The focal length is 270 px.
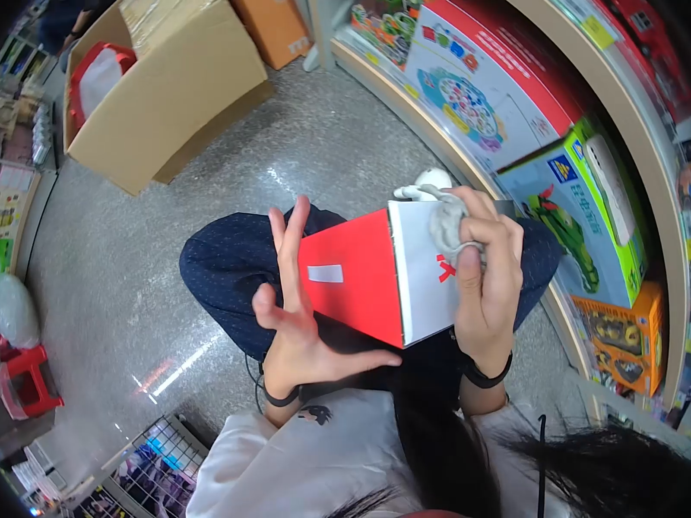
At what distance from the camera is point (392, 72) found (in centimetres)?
42.7

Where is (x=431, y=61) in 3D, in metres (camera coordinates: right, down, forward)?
(0.140, -0.317, 0.321)

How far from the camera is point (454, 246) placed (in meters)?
0.17

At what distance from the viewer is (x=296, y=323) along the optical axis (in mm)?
182

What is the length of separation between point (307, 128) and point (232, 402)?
0.76 meters

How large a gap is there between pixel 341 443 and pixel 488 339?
192 mm

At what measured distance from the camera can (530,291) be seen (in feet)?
1.17

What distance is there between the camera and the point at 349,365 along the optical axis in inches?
8.25

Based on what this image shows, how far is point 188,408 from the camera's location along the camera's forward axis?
623 mm

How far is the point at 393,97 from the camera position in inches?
19.82

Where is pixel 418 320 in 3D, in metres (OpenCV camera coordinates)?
(0.051, 0.043, 0.178)

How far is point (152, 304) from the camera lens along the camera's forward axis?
24.11 inches

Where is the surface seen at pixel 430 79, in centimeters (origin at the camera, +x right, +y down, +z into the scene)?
(14.8, -31.1, 36.5)

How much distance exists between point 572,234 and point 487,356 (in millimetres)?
324

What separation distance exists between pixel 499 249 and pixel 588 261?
0.37 m

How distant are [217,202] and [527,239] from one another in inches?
26.38

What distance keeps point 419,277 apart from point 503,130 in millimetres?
318

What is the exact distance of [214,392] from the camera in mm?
624
